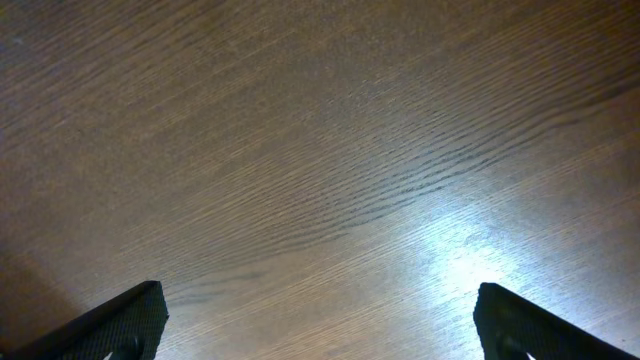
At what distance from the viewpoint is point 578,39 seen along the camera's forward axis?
0.22 metres

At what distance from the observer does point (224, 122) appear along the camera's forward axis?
0.23 metres

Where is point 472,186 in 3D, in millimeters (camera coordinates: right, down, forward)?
(118, 6, 247)

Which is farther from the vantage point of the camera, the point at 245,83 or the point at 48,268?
the point at 48,268

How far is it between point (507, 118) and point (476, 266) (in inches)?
4.83

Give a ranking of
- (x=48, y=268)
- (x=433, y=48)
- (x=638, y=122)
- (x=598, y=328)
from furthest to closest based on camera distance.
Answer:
(x=598, y=328) > (x=48, y=268) > (x=638, y=122) > (x=433, y=48)

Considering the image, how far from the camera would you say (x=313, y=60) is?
0.21 meters

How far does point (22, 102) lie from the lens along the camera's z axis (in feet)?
0.71

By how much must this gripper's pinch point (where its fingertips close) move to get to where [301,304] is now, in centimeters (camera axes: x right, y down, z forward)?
(-1.3, 7.2, 18.0)

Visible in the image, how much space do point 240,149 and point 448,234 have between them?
175 millimetres

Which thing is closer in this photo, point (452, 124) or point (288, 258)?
point (452, 124)

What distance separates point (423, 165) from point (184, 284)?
0.21 m

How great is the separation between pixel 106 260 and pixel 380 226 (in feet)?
0.72

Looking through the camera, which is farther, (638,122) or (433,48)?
(638,122)

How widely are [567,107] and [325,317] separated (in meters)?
0.25

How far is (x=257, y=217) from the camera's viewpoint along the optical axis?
0.816ft

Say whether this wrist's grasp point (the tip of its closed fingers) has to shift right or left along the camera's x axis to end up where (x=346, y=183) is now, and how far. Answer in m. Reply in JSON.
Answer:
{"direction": "right", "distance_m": 0.022}

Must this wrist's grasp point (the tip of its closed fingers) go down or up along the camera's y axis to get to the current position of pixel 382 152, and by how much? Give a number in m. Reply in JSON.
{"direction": "up", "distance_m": 0.054}

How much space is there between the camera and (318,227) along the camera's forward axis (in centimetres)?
25.3

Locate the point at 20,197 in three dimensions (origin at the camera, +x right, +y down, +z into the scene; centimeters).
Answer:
(-21.9, 1.4, 23.7)

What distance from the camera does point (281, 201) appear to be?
0.24 meters

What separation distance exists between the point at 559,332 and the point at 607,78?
0.24 metres

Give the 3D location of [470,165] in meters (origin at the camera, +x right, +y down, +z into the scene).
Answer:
(0.114, -0.010, 0.241)

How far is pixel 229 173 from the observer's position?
0.778 ft

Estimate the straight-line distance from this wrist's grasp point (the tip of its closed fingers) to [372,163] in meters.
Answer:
0.16

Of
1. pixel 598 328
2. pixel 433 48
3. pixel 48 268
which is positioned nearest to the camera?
pixel 433 48

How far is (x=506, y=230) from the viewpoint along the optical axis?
260mm
